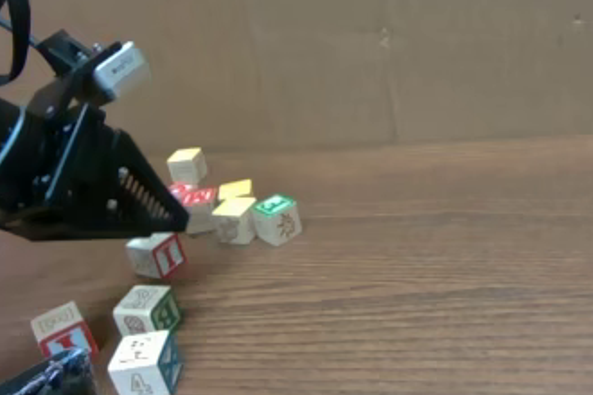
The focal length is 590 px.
If we cropped this photo down to only its right half, would the block @ (146,365) still be in it? Return JSON.
Answer: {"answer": "no"}
If the block @ (146,365) were shoved to the left across the picture, would it head toward the edge or the middle? Return JSON.
Answer: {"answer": "the edge"}
